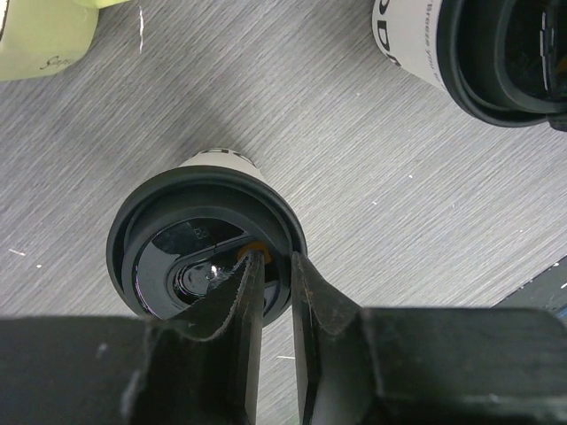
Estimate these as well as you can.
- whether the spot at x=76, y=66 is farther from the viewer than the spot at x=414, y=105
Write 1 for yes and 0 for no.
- 0
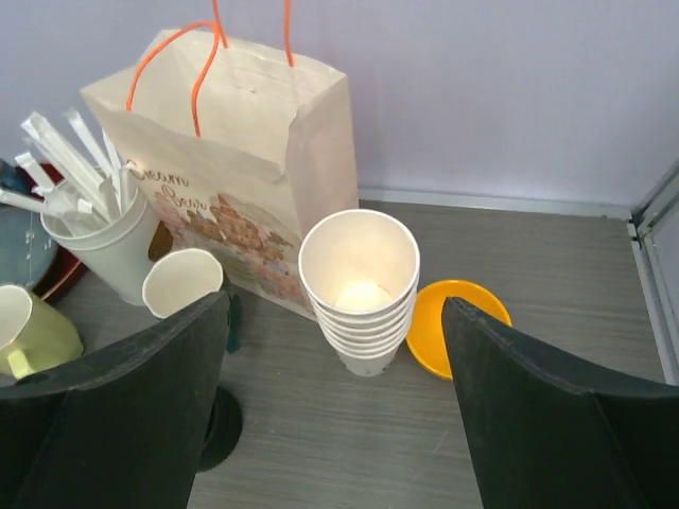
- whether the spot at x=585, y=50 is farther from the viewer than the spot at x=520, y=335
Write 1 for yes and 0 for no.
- 1
